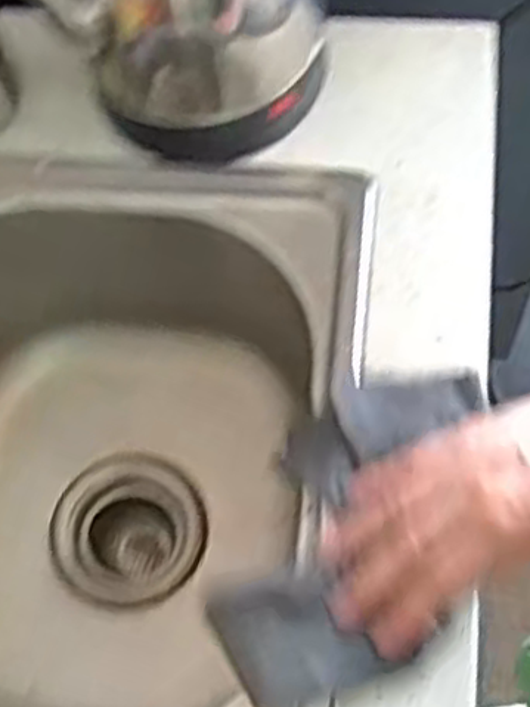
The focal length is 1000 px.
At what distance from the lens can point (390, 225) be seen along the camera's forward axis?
0.61 m

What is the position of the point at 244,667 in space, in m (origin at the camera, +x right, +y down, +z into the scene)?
(-0.010, 0.154, 0.476)

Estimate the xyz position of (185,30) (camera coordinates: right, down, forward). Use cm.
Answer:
(-4.4, -18.0, 59.7)

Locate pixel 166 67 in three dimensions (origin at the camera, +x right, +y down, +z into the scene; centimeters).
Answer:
(-5.7, -16.5, 61.3)

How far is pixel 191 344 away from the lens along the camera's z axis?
2.417ft

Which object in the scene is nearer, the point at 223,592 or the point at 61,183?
the point at 223,592

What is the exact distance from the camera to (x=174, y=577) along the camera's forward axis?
2.307 feet

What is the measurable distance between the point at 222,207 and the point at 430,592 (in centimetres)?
27.4

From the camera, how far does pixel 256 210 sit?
62.5 cm

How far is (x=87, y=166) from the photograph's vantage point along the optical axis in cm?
65.1

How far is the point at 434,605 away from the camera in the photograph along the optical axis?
484 millimetres

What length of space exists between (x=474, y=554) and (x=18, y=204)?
362 mm

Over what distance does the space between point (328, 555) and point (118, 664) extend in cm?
24.1

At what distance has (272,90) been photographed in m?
0.64

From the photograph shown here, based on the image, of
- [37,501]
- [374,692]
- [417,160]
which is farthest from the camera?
[37,501]

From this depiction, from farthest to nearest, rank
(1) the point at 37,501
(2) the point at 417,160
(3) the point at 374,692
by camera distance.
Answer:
(1) the point at 37,501
(2) the point at 417,160
(3) the point at 374,692

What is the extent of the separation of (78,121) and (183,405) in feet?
0.68

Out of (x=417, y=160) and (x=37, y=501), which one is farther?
(x=37, y=501)

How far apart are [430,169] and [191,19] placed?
0.16 metres

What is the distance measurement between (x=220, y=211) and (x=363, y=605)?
265mm

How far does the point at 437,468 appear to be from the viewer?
504 millimetres

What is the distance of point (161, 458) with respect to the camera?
2.443 ft
